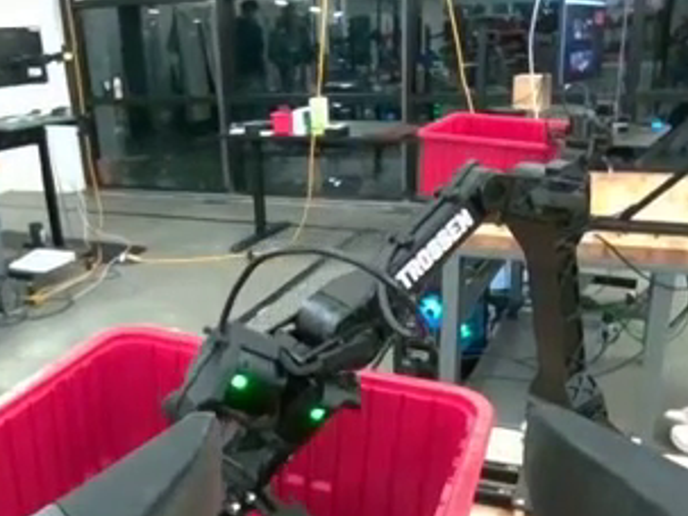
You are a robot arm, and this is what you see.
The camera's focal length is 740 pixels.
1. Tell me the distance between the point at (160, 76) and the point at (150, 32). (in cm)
About 33.3 cm apart.
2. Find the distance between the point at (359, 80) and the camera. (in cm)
The point at (359, 80) sits about 535.3 cm away.
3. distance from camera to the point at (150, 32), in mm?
5922 mm, roughly.
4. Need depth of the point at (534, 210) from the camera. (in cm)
Estimated at 68.9 cm.
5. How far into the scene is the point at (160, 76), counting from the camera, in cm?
Roughly 598.7 cm from the viewpoint.
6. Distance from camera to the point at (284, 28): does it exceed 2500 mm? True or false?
true
